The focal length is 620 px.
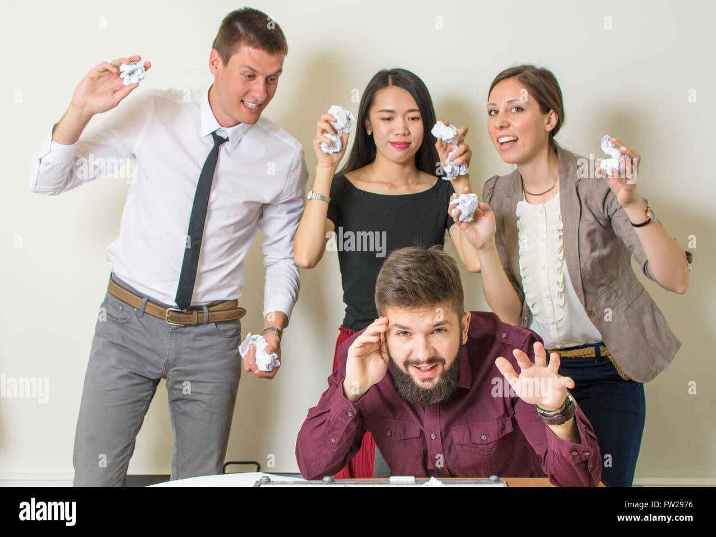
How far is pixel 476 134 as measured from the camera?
119 inches

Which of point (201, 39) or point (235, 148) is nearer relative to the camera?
point (235, 148)

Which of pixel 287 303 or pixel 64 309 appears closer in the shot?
pixel 287 303

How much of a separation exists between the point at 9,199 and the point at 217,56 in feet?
4.86

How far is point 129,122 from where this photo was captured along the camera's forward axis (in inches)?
93.8

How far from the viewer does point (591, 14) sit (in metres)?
2.98

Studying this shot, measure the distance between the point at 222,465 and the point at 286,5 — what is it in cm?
213

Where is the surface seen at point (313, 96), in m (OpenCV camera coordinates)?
(-0.22, -0.84, 3.03)

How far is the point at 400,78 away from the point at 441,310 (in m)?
1.15

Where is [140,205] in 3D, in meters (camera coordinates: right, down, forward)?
(-0.85, -0.24, 2.41)

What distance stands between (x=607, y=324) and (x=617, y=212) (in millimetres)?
413

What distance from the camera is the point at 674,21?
2.98 m

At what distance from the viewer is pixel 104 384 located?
234 centimetres

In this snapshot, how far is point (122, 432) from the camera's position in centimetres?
236

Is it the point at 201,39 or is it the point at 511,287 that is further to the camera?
the point at 201,39

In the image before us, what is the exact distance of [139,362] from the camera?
2.36 meters

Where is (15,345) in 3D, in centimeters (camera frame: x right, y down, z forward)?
(-175, 39, 315)

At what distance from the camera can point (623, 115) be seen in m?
3.03

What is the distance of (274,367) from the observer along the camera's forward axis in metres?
2.29

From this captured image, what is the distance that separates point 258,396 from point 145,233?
3.82 ft

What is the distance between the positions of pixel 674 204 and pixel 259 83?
2099 mm
